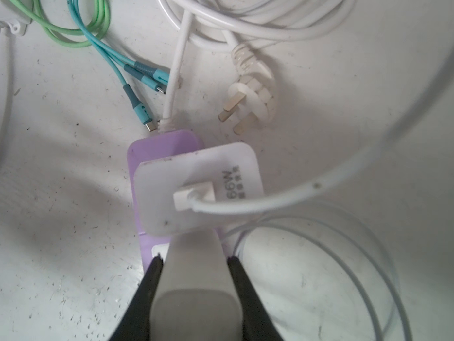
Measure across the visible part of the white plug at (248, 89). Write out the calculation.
Actual size ≈ 3.0 cm
Edges: (230, 86), (276, 96)
Size in the image = √((276 − 230)² + (96 − 86)²) = 47 px
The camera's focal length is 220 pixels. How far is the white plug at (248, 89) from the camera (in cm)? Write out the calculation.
Distance from the camera = focal length × actual size ÷ size in the image = 220 × 3.0 ÷ 47 = 14.0 cm
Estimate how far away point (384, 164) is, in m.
0.15
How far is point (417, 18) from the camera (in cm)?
15.3
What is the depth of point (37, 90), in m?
0.20
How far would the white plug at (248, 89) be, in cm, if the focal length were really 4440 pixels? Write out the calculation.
Distance from the camera = focal length × actual size ÷ size in the image = 4440 × 3.0 ÷ 47 = 283.4 cm
